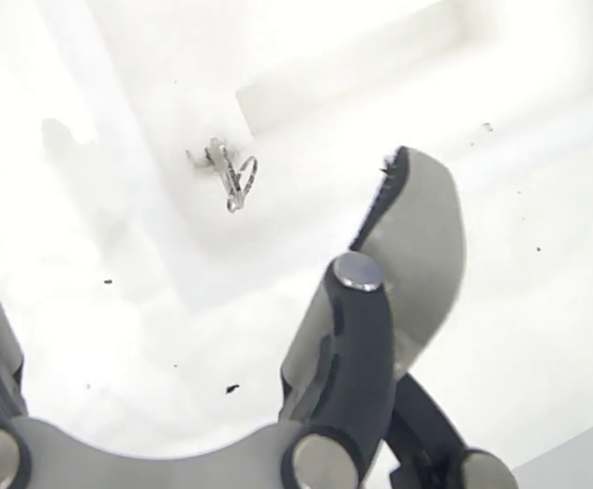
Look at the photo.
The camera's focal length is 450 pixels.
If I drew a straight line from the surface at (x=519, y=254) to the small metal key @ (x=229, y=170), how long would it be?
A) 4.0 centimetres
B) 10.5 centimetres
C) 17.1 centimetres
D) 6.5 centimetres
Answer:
C
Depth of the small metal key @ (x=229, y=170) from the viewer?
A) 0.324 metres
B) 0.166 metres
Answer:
B
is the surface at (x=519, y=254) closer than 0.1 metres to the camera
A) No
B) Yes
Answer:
A
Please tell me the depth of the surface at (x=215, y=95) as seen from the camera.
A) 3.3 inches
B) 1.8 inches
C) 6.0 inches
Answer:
C
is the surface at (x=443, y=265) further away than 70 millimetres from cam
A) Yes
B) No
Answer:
A
